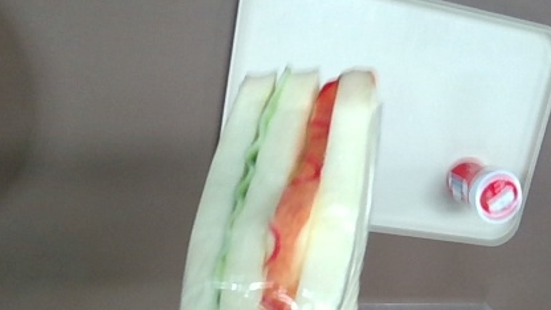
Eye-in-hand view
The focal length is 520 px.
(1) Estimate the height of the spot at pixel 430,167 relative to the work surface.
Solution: 0.0 centimetres
